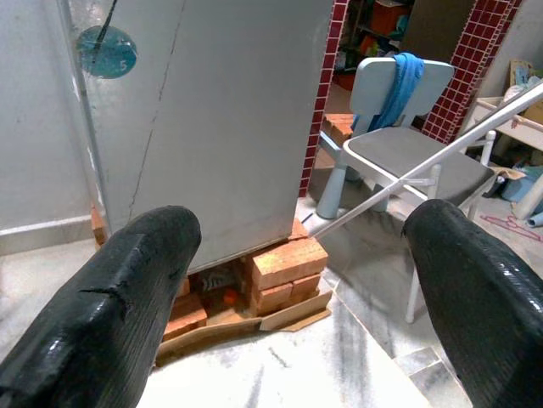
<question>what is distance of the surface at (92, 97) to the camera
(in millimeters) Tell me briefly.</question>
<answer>The surface at (92, 97) sits about 489 mm away.</answer>
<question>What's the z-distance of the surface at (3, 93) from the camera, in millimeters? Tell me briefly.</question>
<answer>About 839 mm from the camera.</answer>
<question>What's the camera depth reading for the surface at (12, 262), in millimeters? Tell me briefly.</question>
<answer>It's 1037 mm away.</answer>
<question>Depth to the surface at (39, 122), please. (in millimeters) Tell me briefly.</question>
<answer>It's 901 mm away.</answer>
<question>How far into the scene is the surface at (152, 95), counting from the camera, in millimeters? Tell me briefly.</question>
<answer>I'd estimate 528 mm.</answer>
